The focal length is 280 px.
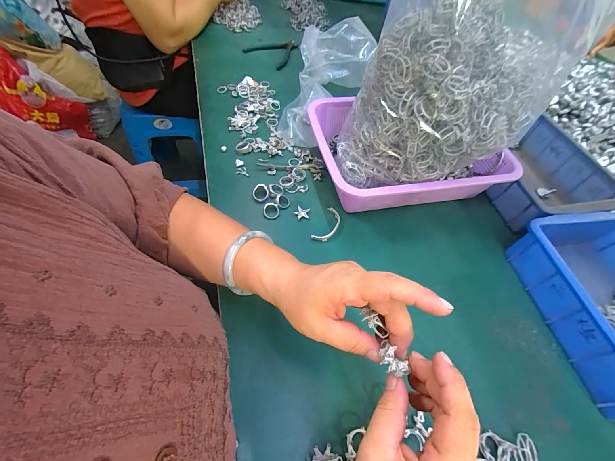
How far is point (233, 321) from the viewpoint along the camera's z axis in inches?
12.70

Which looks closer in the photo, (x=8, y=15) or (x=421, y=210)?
(x=421, y=210)

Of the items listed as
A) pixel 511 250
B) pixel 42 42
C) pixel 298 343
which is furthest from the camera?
pixel 42 42

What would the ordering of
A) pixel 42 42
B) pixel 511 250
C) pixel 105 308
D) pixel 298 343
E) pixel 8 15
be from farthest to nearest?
pixel 42 42 > pixel 8 15 > pixel 511 250 > pixel 298 343 > pixel 105 308

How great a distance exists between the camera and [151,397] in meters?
0.172

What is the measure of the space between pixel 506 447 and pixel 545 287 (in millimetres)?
203

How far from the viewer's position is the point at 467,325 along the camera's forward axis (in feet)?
1.167

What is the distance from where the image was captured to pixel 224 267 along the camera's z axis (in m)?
0.269

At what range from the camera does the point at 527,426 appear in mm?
298

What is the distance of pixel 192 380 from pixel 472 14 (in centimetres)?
43.1

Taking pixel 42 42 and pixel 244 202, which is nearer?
pixel 244 202

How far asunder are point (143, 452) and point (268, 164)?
41.0cm

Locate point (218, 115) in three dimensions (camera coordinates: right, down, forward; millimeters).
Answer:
(-174, -225, 547)

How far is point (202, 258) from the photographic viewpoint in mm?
289

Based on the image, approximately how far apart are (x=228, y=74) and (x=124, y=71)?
0.362 meters

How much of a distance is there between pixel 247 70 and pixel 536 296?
2.258 feet

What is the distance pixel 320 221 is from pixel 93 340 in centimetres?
31.4

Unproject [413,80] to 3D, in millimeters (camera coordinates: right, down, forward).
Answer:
(114, -161, 301)

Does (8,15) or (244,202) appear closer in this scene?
(244,202)

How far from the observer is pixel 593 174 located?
18.43 inches

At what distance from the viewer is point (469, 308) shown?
1.213 ft

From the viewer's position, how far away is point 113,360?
16.2cm

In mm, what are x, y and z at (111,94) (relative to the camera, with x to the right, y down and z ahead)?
(-986, -683, 1403)
